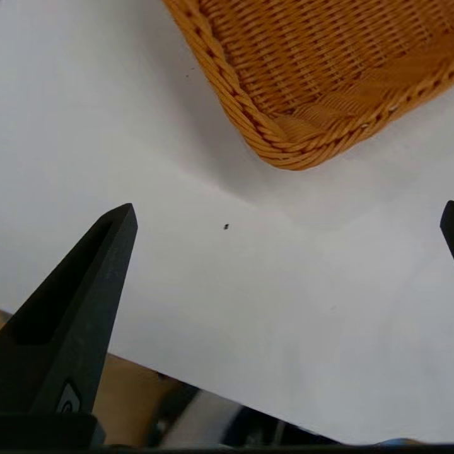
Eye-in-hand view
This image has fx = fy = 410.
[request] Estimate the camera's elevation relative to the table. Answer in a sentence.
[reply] It's 322 mm up.
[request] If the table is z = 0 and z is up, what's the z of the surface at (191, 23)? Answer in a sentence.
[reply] It's 89 mm up.
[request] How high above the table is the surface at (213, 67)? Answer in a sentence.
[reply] Its height is 88 mm.
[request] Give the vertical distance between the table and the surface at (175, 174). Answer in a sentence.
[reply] It's 0 mm up.
